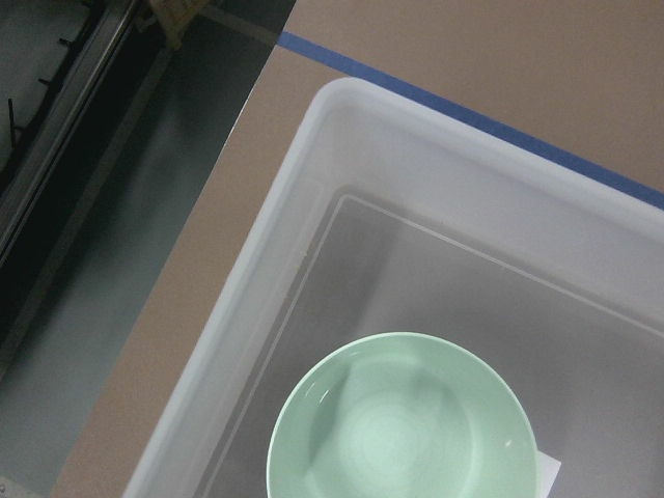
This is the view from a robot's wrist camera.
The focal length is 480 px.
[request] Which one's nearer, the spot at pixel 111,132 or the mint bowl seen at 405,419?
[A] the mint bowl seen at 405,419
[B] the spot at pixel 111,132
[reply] A
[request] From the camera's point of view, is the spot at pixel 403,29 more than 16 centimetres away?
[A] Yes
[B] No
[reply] A
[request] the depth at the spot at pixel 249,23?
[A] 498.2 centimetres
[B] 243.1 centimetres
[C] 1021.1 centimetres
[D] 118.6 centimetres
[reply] D
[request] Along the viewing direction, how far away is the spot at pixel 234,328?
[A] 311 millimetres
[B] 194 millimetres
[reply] B
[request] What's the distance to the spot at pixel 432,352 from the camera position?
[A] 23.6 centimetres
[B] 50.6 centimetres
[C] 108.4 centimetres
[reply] A
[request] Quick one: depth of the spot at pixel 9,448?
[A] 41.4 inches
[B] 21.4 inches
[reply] A
